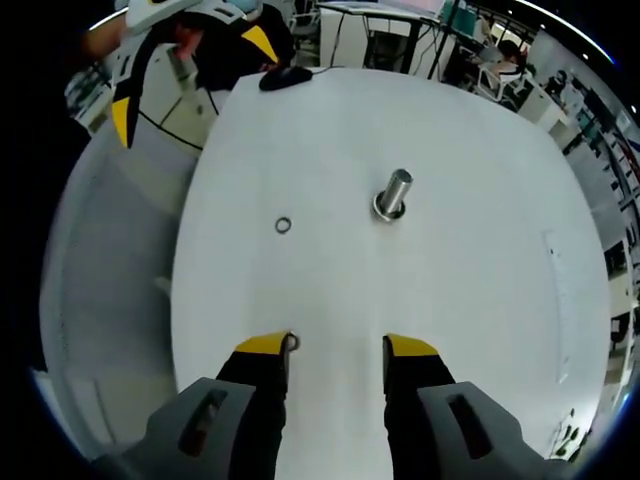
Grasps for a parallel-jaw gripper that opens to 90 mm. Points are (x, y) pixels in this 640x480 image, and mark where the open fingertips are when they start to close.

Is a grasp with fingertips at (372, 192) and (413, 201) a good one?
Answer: Yes

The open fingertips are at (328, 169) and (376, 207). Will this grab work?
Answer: No

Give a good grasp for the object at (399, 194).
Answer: [[378, 188], [408, 203]]

